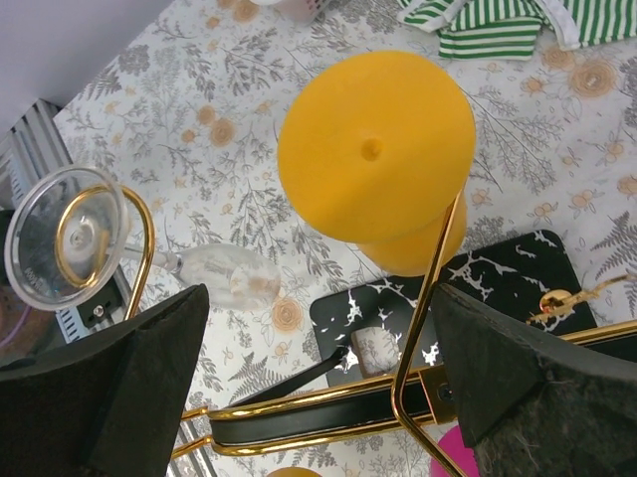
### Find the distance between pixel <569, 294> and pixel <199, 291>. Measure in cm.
Around 35 cm.

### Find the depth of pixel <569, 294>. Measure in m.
It's 0.36 m away.

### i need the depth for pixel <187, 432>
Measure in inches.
I'd say 19 in.

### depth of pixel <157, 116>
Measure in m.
Depth: 0.57 m.

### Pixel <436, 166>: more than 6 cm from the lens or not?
Yes

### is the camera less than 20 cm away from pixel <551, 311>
No

